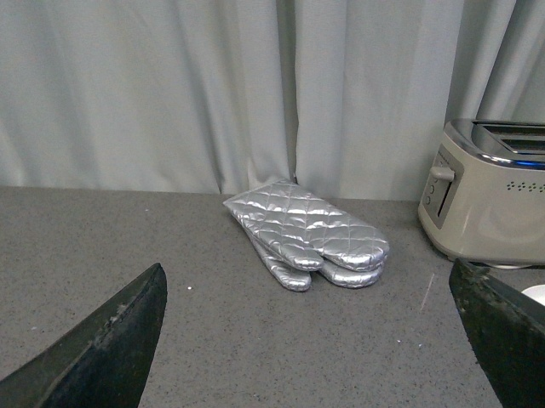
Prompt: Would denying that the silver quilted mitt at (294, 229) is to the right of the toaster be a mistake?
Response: no

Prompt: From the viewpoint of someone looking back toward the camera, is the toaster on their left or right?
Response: left

